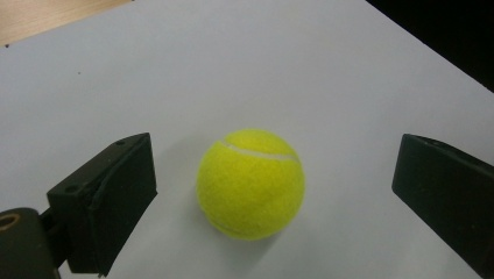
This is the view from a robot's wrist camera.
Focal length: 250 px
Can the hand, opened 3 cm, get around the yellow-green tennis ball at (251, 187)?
no
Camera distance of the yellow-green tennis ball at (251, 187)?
approx. 12.7 cm
